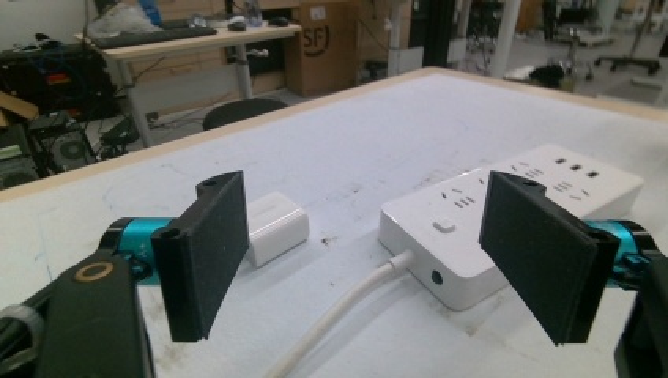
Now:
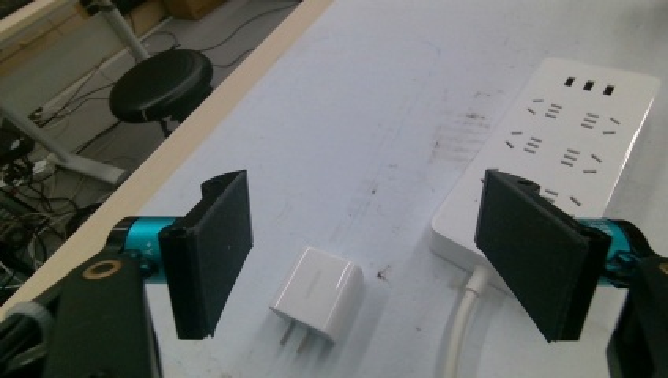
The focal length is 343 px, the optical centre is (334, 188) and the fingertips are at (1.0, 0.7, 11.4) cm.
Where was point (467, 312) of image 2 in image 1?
[375, 278]
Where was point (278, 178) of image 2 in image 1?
[286, 162]
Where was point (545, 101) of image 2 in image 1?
[530, 166]
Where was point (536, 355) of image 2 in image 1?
[424, 336]
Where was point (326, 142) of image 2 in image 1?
[339, 153]
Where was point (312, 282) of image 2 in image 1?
[263, 211]
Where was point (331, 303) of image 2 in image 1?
[268, 226]
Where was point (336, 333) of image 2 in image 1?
[262, 257]
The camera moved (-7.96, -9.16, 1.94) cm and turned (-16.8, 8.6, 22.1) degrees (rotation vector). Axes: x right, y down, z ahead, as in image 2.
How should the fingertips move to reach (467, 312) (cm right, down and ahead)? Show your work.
Match in image 1: (375, 278)
Lens distortion: small
Without the rotation = (375, 278) rotated by (16.8, -8.6, -22.1) degrees = (335, 166)
Shift in y = 166 − 312 = -146 px
Pixels from centre = 166 − 188 = -22 px
Depth = (focal length × move down − pixels from centre × move ahead) ÷ shift = (343 × (-9.16) − (-22) × 1.94) ÷ (-146) = (-3141.88 − (-42.68)) ÷ (-146) = -3099.2 ÷ (-146) = 21.2 cm
Right of the camera = (x − centre x) × depth ÷ focal length = (467 − 334) × 21.2 ÷ 343 = 8.2 cm
Down from the camera = (y − centre y) × depth ÷ focal length = (312 − 188) × 21.2 ÷ 343 = 7.7 cm
Offset = (right, down, depth) − fingertips = (8.2, 7.7, 21.2) − (1.0, 0.7, 11.4) = (7.2, 7.0, 9.8) cm
Between the fingers? no
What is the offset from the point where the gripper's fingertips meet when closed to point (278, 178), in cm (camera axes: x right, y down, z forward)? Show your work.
Match in image 1: (286, 162)
Lens distortion: small
Without the rotation = (286, 162) rotated by (16.8, -8.6, -22.1) degrees = (201, 88)
Shift in y = 88 − 178 = -90 px
Pixels from centre = 88 − 188 = -100 px
Depth = (focal length × move down − pixels from centre × move ahead) ÷ shift = (343 × (-9.16) − (-100) × 1.94) ÷ (-90) = (-3141.88 − (-194)) ÷ (-90) = -2947.88 ÷ (-90) = 32.8 cm
Right of the camera = (x − centre x) × depth ÷ focal length = (278 − 334) × 32.8 ÷ 343 = -5.4 cm
Down from the camera = (y − centre y) × depth ÷ focal length = (178 − 188) × 32.8 ÷ 343 = -1.0 cm
Offset = (right, down, depth) − fingertips = (-5.4, -1.0, 32.8) − (1.0, 0.7, 11.4) = (-6.4, -1.7, 21.4) cm
Between the fingers? no
